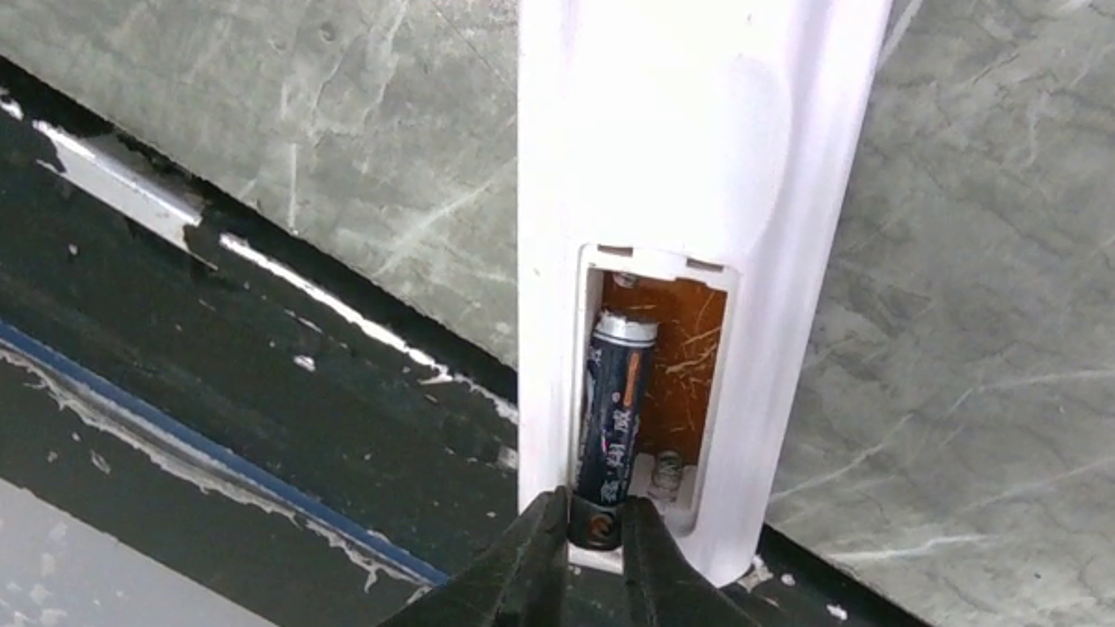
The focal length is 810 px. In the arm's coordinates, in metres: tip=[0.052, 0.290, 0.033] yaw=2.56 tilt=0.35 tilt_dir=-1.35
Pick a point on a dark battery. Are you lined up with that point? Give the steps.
Dark battery: at (618, 356)
Spot straight below the gripper: (626, 434)
Error right in the image ≈ 0.005 m
Error up in the image ≈ 0.034 m
Image right, in the arm's axes = (cos(yaw), sin(yaw)) = (cos(2.56), sin(2.56)) = (-0.836, 0.549)
Image up, in the arm's axes = (-sin(yaw), cos(yaw)) = (-0.549, -0.836)
Move = error right · image right + error up · image up = 0.005 · (-0.836, 0.549) + 0.034 · (-0.549, -0.836) = (-0.023, -0.026) m
Target = tip + move = (0.052, 0.290) + (-0.023, -0.026) = (0.029, 0.264) m
Distance to move = √((-0.023)² + (-0.026)²) = 0.035 m
Lined up (within 0.02 m)? 0.035 ≥ 0.02, so no
